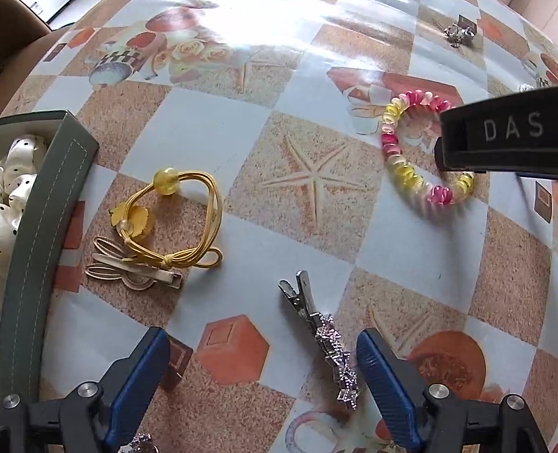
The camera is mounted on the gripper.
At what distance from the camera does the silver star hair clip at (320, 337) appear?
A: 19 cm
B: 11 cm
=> B: 11 cm
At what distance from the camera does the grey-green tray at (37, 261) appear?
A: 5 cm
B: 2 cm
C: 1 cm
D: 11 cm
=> D: 11 cm
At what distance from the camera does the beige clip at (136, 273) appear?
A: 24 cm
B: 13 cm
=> B: 13 cm
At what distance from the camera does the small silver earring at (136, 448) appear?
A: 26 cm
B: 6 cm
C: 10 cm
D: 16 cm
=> C: 10 cm
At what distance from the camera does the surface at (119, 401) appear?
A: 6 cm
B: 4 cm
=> A: 6 cm
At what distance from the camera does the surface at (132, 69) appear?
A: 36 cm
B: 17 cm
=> B: 17 cm
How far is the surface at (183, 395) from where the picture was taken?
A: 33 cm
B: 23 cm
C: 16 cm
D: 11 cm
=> D: 11 cm
